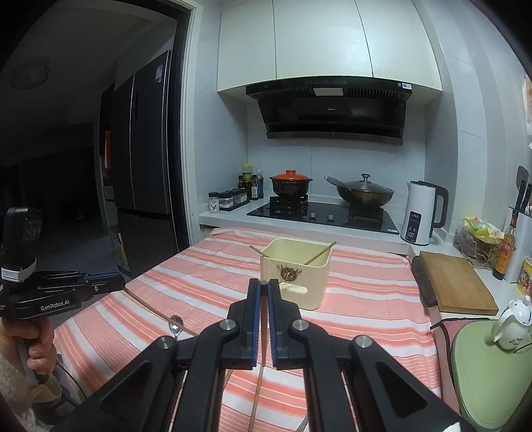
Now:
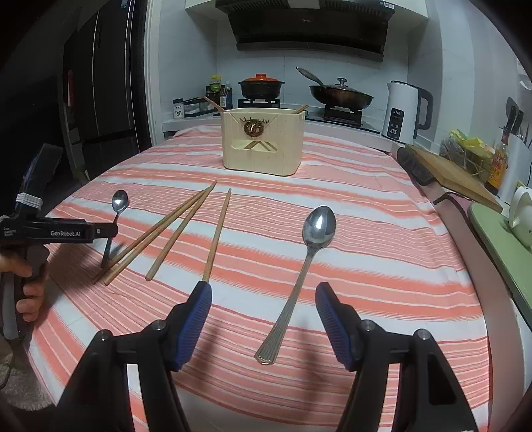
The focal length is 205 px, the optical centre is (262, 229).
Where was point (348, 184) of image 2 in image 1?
[362, 315]
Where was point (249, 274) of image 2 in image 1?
[282, 402]
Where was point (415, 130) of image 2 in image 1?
[430, 229]
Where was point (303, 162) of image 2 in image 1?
[327, 289]
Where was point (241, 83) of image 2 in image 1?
[272, 179]
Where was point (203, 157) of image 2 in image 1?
[242, 279]
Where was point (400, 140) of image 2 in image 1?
[416, 242]
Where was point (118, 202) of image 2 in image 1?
[175, 327]
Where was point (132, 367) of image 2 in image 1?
out of view
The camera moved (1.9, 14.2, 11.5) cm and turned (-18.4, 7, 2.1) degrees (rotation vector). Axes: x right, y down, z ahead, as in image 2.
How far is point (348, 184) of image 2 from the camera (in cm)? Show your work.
Same point in image 1: (362, 315)
Lens distortion: too large to triangulate
Estimated depth ≈ 37.1 cm
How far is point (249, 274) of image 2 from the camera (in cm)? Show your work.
Same point in image 1: (282, 402)
Lens distortion: too large to triangulate
Estimated depth ≈ 20.2 cm
